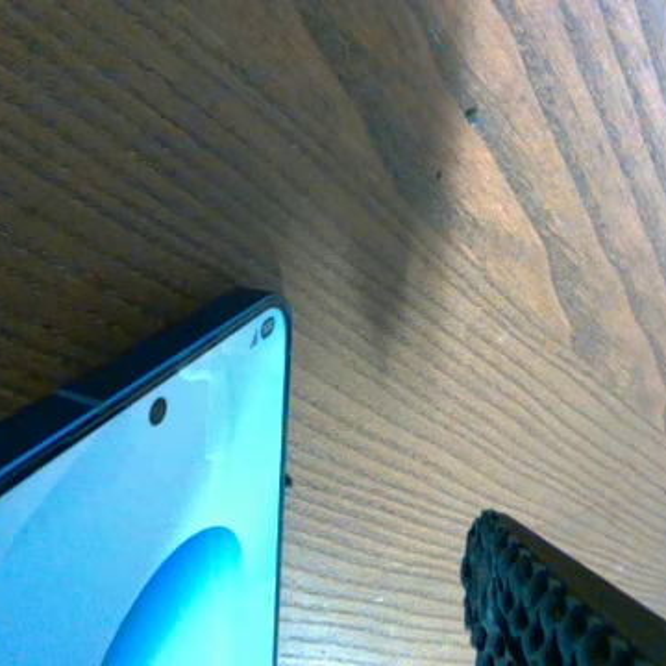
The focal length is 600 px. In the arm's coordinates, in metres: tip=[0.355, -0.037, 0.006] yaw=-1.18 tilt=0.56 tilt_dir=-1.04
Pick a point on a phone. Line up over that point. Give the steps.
Phone: at (71, 546)
Spot straight below the gripper: (239, 535)
Offset right in the image ≈ -0.029 m
Offset up in the image ≈ 0.019 m
Image right, in the arm's axes = (cos(yaw), sin(yaw)) = (cos(-1.18), sin(-1.18)) = (0.381, -0.925)
Image up, in the arm's axes = (-sin(yaw), cos(yaw)) = (0.925, 0.381)
Move = offset right × image right + offset up × image up = -0.029 × (0.381, -0.925) + 0.019 × (0.925, 0.381) = (0.007, 0.034) m
New position = tip + move = (0.355, -0.037) + (0.007, 0.034) = (0.362, -0.003) m
Distance to move = √(0.007² + 0.034²) = 0.035 m
Lined up before the move (within 0.02 m)? 0.035 ≥ 0.02, so no
